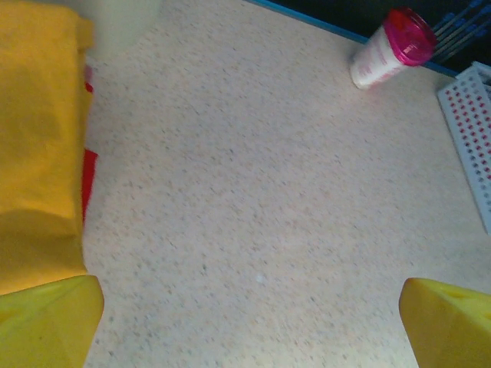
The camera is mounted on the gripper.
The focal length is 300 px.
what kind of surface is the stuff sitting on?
A pale, speckled surface

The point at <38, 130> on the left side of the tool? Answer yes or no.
yes

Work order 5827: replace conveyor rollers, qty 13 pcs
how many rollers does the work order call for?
The work order calls for 13 pcs.

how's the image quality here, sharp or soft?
A bit soft and grainy

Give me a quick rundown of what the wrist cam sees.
A pale speckled surface fills most of the view, with folded yellow-orange fabric and a bit of red on the left. A white container with a pinkish-red lid is near the top right, next to part of a light-coloured basket with holes at the right edge. Two yellow gripper fingers show in the bottom corners.

